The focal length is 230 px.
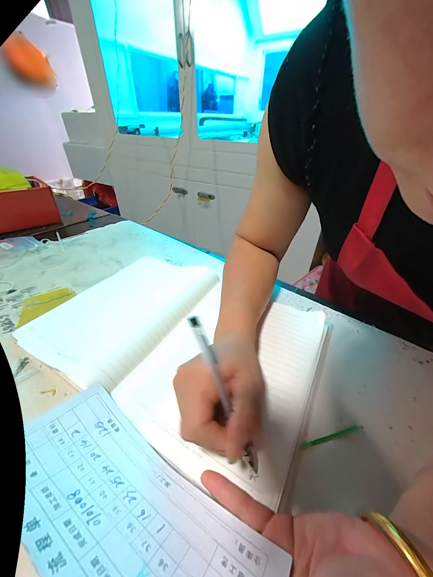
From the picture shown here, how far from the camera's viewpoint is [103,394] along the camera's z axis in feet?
0.758

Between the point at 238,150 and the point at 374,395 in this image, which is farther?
the point at 238,150

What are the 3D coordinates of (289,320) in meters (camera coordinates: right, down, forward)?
(0.109, 0.048, 0.339)

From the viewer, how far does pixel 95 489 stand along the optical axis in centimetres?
16.4

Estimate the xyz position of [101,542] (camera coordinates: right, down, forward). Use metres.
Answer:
(-0.069, 0.153, 0.137)

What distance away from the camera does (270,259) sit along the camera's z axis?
34.9 centimetres

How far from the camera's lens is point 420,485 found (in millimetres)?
168

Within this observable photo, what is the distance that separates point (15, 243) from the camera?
536mm

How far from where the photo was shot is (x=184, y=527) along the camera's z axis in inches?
6.13

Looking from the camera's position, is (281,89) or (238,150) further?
(238,150)

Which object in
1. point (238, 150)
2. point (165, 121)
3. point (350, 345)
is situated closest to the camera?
point (350, 345)

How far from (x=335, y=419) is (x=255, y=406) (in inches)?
4.54

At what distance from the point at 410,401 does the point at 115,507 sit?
30.3cm

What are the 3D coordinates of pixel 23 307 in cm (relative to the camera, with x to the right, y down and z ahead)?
(-30.1, 3.0, 35.7)

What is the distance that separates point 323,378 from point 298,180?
228 mm

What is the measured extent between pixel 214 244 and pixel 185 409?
1304mm

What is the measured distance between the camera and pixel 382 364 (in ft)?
0.953

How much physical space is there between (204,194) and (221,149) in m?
0.241

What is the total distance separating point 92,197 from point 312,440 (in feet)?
7.829

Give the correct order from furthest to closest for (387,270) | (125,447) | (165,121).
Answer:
(165,121) → (387,270) → (125,447)

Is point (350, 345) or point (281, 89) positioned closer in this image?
point (281, 89)

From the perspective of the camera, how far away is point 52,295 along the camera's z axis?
1.243 feet

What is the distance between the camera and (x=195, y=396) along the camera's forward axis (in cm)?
17.4
